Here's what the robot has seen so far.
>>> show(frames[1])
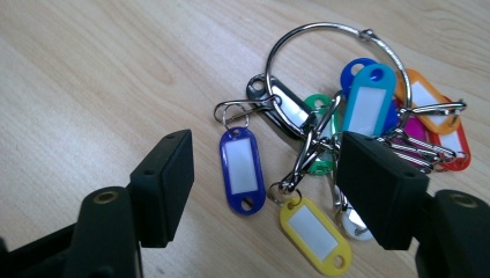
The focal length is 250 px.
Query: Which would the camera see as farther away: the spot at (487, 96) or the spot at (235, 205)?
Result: The spot at (487, 96).
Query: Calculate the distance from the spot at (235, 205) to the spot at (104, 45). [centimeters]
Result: 12.2 cm.
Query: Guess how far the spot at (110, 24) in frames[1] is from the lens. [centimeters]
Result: 15.4 cm.
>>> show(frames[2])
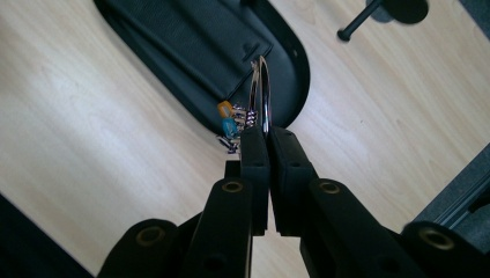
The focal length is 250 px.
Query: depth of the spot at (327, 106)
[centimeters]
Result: 33.2 cm.
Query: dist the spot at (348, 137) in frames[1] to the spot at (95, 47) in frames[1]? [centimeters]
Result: 15.1 cm.
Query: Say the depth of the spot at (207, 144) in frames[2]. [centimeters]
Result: 31.8 cm.
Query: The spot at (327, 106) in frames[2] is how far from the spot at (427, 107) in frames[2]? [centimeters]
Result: 14.5 cm.
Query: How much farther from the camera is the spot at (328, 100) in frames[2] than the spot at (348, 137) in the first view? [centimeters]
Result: 23.8 cm.
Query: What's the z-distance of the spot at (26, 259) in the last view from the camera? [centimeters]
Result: 30.8 cm.
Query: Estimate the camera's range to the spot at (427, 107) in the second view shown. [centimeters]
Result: 34.7 cm.
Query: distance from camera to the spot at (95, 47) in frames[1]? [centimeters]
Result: 15.0 cm.
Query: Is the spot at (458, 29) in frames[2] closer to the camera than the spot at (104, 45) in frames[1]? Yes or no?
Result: No.
